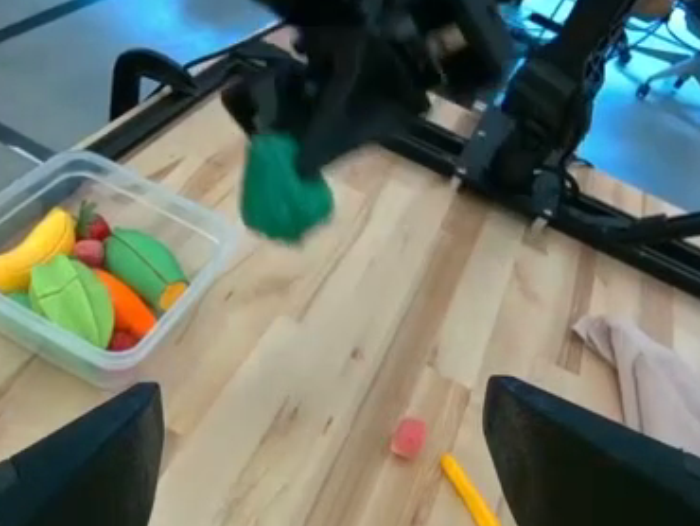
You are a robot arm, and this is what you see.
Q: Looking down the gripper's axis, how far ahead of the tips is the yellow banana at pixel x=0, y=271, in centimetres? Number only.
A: 32.9
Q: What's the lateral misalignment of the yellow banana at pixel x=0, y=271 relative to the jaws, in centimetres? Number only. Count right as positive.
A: -20.4
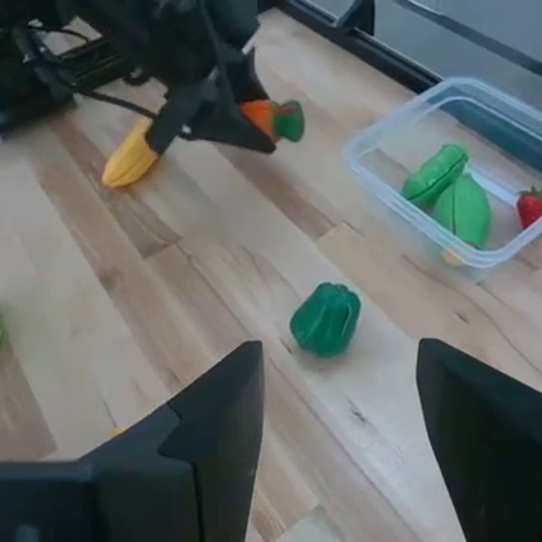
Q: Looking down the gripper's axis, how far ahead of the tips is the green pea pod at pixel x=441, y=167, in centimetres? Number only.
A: 36.6
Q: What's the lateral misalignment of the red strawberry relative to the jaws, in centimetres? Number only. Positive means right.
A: 19.6
